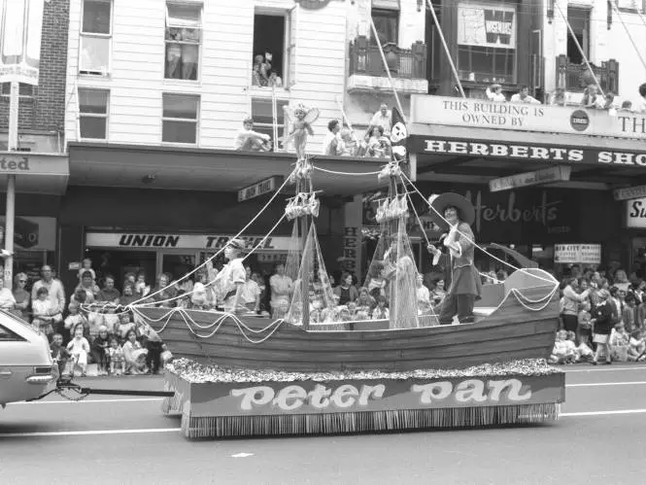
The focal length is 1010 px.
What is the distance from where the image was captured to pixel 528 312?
11625mm

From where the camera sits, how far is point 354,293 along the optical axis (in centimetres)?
2137

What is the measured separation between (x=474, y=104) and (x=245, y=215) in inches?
250

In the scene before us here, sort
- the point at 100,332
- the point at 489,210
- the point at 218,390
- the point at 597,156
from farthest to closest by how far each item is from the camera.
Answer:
the point at 489,210 → the point at 597,156 → the point at 100,332 → the point at 218,390

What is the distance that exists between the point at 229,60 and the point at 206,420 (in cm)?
1634

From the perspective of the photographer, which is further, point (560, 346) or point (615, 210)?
point (615, 210)

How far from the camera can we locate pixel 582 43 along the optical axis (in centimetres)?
2889

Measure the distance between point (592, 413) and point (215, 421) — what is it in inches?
195

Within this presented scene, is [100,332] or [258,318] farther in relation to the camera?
[100,332]

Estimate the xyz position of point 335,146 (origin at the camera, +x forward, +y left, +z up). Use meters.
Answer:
(21.26, -0.27, 2.03)

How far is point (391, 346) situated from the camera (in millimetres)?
11243

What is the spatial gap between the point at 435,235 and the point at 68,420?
16.1 m

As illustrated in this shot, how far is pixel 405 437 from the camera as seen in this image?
35.8 feet

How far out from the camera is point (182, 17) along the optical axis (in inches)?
1004

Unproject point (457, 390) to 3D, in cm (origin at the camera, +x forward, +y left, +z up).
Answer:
(1134, -151, -166)

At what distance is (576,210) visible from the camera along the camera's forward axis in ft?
94.8

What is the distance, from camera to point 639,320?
2249 cm

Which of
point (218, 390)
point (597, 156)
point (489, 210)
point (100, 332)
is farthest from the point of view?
point (489, 210)

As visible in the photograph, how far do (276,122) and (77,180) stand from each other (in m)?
4.94

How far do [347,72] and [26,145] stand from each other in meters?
8.26

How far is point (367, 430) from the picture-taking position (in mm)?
11191

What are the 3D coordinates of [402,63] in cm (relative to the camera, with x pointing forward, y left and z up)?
(2639, -209, 468)

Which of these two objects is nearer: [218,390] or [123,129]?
[218,390]
